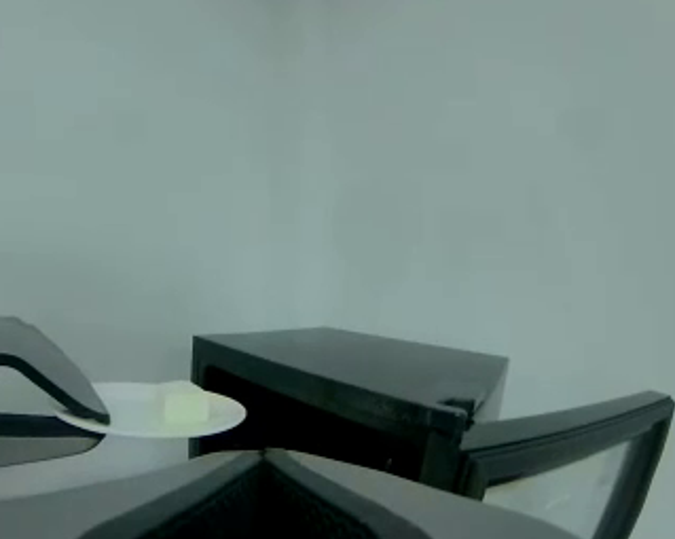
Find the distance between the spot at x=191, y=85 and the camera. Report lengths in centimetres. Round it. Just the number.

69

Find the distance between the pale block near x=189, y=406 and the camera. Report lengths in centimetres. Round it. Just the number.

21

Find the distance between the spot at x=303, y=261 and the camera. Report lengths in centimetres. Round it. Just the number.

85

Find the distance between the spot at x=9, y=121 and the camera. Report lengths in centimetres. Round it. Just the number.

38

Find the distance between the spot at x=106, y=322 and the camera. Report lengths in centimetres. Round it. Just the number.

54

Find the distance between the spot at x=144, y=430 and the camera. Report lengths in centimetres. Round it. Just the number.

17

